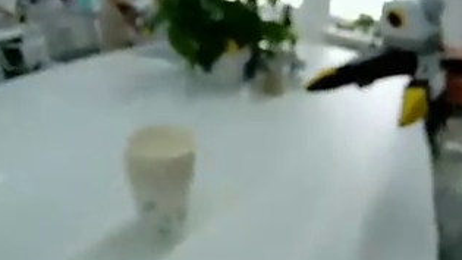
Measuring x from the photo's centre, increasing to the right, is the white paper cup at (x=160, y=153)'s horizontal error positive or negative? Negative.
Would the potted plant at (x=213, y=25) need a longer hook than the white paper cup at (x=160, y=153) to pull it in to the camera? Yes.
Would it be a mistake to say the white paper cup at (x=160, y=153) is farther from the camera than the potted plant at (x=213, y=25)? Yes.
